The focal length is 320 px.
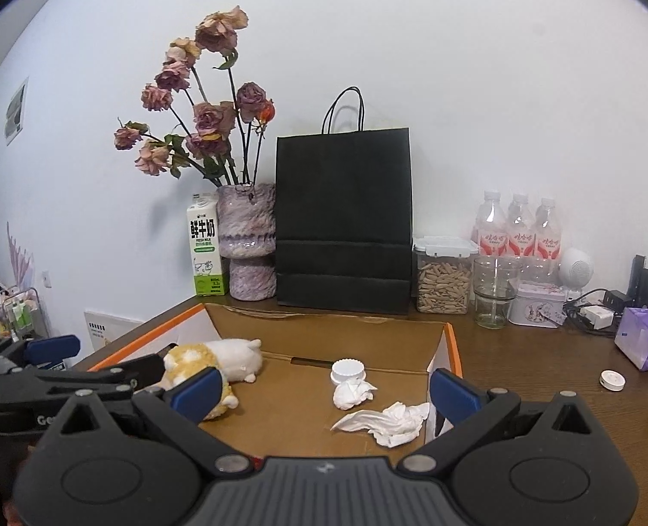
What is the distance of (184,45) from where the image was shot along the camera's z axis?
0.469 meters

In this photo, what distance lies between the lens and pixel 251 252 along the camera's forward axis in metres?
0.634

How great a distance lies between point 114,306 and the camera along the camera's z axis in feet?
3.301

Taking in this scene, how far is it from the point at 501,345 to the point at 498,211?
271 mm

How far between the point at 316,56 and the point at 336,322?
59.5 centimetres

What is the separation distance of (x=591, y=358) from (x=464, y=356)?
0.729 feet

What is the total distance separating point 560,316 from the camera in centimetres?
45.4

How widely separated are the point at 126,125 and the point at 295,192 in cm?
43.6

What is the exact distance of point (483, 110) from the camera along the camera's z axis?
1.789 ft

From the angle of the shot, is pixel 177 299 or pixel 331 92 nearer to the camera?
pixel 331 92

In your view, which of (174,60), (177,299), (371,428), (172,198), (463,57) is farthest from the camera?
(177,299)

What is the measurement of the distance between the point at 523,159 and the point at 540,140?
64 millimetres

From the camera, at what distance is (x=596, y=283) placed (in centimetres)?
53.1

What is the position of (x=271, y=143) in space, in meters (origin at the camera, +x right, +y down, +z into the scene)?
(-0.121, -0.278, 0.695)

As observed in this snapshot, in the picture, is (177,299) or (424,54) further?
(177,299)

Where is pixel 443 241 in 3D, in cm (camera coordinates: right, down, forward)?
(22.7, -4.4, 58.0)

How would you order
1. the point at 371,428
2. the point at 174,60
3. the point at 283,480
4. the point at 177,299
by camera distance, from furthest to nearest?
the point at 177,299
the point at 174,60
the point at 371,428
the point at 283,480

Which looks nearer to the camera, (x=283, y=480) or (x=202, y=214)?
(x=283, y=480)

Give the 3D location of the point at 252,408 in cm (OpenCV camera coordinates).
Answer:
(-7.8, 15.6, 31.3)

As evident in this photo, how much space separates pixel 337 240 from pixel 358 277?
0.078 metres

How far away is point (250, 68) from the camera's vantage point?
66.7 centimetres

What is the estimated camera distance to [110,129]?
84.3 centimetres

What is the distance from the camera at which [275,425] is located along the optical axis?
286 mm
